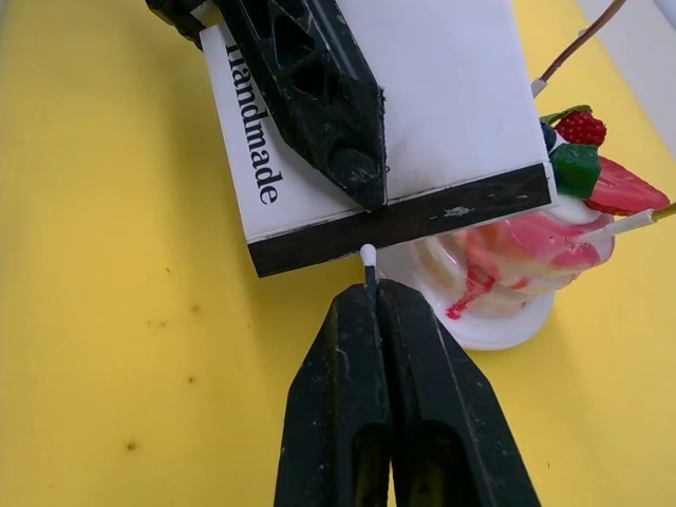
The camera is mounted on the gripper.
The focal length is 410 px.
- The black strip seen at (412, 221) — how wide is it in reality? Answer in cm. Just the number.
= 1.0
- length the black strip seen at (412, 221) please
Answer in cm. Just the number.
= 8.3
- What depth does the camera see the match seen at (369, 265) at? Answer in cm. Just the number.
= 10.8
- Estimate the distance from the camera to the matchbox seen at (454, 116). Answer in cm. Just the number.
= 10.8
